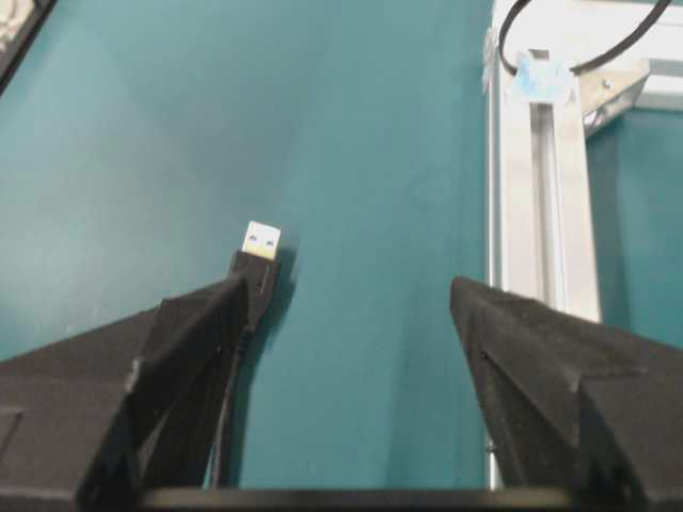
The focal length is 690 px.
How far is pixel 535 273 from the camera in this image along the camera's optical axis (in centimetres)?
21.3

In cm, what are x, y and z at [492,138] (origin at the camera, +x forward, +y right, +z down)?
(25.5, 5.7, -4.7)

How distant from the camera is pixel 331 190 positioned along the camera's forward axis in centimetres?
26.2

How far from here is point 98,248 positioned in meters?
0.249

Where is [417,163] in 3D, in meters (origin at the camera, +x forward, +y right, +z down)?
(0.268, 0.031, -0.039)

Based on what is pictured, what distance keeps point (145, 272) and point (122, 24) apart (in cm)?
13.2

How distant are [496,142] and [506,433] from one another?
144mm

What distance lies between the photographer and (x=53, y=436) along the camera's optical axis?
0.070m

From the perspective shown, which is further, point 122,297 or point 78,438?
point 122,297

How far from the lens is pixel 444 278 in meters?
0.242

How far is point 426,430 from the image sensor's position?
0.703 ft

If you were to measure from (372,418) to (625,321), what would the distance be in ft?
0.304

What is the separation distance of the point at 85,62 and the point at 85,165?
5.8 centimetres

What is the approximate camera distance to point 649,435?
0.072m

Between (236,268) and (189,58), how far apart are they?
4.47 inches

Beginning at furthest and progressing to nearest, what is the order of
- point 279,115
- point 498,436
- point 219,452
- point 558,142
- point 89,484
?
point 279,115 → point 558,142 → point 219,452 → point 498,436 → point 89,484

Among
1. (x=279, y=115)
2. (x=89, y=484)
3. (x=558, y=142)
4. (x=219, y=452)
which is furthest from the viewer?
(x=279, y=115)

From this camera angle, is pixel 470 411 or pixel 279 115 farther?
pixel 279 115

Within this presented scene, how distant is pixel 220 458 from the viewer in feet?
0.672

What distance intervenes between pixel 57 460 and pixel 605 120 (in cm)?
25.3

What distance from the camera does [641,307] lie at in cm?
23.7

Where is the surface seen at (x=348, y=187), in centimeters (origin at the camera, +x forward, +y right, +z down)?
(26.2, 0.4, -3.0)

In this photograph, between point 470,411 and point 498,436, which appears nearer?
point 498,436
